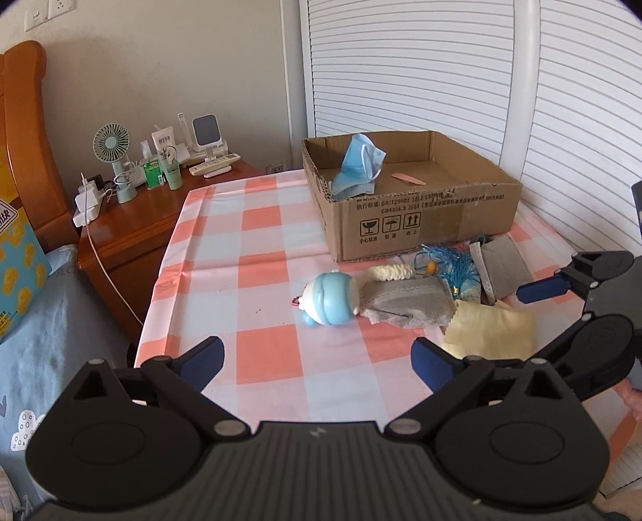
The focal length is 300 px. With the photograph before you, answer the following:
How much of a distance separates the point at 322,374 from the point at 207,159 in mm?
718

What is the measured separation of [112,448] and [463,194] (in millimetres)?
345

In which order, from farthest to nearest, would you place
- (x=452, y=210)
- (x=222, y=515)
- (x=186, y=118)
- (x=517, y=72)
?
(x=186, y=118) → (x=517, y=72) → (x=452, y=210) → (x=222, y=515)

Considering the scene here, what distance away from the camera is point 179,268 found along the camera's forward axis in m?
0.334

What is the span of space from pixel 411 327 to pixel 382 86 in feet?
2.262

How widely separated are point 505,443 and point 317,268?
28.5 cm

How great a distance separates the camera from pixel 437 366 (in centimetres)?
10.8

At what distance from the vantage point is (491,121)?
0.477 m

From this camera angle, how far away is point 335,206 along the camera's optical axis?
279 mm

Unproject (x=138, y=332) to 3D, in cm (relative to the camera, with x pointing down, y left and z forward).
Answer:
(15.8, 44.5, 63.9)

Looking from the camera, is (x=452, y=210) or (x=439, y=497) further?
(x=452, y=210)

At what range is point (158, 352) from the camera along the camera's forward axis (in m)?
0.244

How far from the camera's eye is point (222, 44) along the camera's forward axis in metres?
0.730

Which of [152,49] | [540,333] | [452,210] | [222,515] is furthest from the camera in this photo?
[152,49]

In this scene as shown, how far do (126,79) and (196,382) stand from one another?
37.78 inches

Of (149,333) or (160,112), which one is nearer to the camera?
(149,333)

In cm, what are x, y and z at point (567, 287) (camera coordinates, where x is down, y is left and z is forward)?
(1.6, -20.8, 18.2)

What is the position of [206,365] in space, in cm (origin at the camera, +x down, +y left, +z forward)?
(4.2, 4.7, 11.8)

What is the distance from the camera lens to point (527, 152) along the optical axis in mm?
413

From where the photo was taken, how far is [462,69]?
466 mm

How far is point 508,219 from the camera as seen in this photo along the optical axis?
33.0 cm

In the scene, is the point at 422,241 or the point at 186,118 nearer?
the point at 422,241

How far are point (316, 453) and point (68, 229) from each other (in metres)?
0.822
